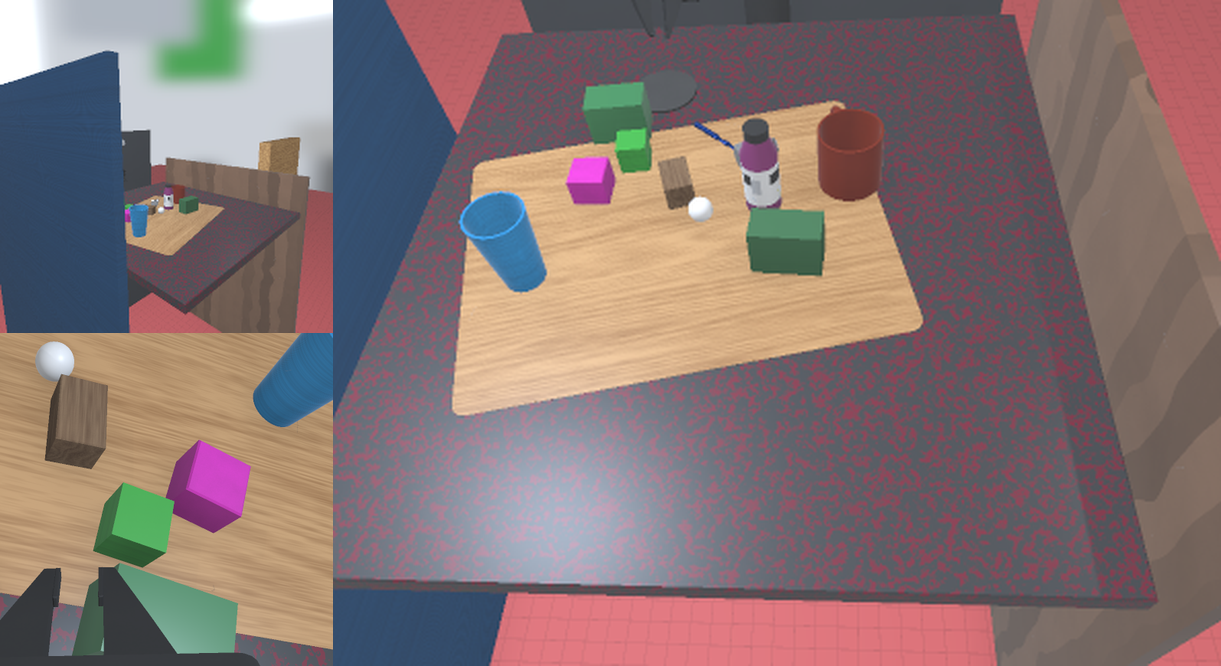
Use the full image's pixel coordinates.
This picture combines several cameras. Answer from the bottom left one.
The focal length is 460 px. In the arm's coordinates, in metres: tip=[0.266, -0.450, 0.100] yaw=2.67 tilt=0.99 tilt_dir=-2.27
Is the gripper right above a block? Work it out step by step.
Block: pixel (170, 610)
Where the gripper would land if lowered straight down: (20, 622)
Offset right in the picture: about 0.076 m
Offset up in the picture: about 0.001 m
Picture right, in the arm's axes = (cos(yaw), sin(yaw)) = (cos(2.67), sin(2.67)) = (-0.891, 0.454)
Picture up, in the arm's axes = (-sin(yaw), cos(yaw)) = (-0.454, -0.891)
Move = offset right * picture right + offset up * picture up = 0.076 * (-0.891, 0.454) + 0.001 * (-0.454, -0.891) = (-0.068, 0.034) m
Goal = tip + move = (0.266, -0.450) + (-0.068, 0.034) = (0.198, -0.416) m
Distance to move = sqrt((-0.068)^2 + 0.034^2) = 0.076 m
Lined up (within 0.02 m)? 0.076 >= 0.02, so no
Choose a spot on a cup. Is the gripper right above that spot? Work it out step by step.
Cup: pixel (325, 362)
Where the gripper would land if lowered straight down: (20, 622)
Offset right in the picture: about 0.211 m
Offset up in the picture: about 0.193 m
Picture right, in the arm's axes = (cos(yaw), sin(yaw)) = (cos(2.67), sin(2.67)) = (-0.891, 0.454)
Picture up, in the arm's axes = (-sin(yaw), cos(yaw)) = (-0.454, -0.891)
Move = offset right * picture right + offset up * picture up = 0.211 * (-0.891, 0.454) + 0.193 * (-0.454, -0.891) = (-0.276, -0.076) m
Goal = tip + move = (0.266, -0.450) + (-0.276, -0.076) = (-0.010, -0.526) m
Distance to move = sqrt((-0.276)^2 + (-0.076)^2) = 0.286 m
Lined up (within 0.02 m)? 0.286 >= 0.02, so no
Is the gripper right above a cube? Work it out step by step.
Cube: pixel (134, 526)
Where the gripper would land if lowered straight down: (20, 622)
Offset right in the picture: about 0.064 m
Offset up in the picture: about 0.057 m
Picture right, in the arm's axes = (cos(yaw), sin(yaw)) = (cos(2.67), sin(2.67)) = (-0.891, 0.454)
Picture up, in the arm's axes = (-sin(yaw), cos(yaw)) = (-0.454, -0.891)
Move = offset right * picture right + offset up * picture up = 0.064 * (-0.891, 0.454) + 0.057 * (-0.454, -0.891) = (-0.083, -0.022) m
Goal = tip + move = (0.266, -0.450) + (-0.083, -0.022) = (0.183, -0.472) m
Distance to move = sqrt((-0.083)^2 + (-0.022)^2) = 0.086 m
Lined up (within 0.02 m)? 0.086 >= 0.02, so no
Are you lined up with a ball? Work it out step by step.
Ball: pixel (54, 360)
Where the gripper would land if lowered straight down: (20, 622)
Offset right in the picture: about 0.009 m
Offset up in the picture: about 0.187 m
Picture right, in the arm's axes = (cos(yaw), sin(yaw)) = (cos(2.67), sin(2.67)) = (-0.891, 0.454)
Picture up, in the arm's axes = (-sin(yaw), cos(yaw)) = (-0.454, -0.891)
Move = offset right * picture right + offset up * picture up = 0.009 * (-0.891, 0.454) + 0.187 * (-0.454, -0.891) = (-0.093, -0.163) m
Goal = tip + move = (0.266, -0.450) + (-0.093, -0.163) = (0.173, -0.613) m
Distance to move = sqrt((-0.093)^2 + (-0.163)^2) = 0.188 m
Lined up (within 0.02 m)? 0.188 >= 0.02, so no
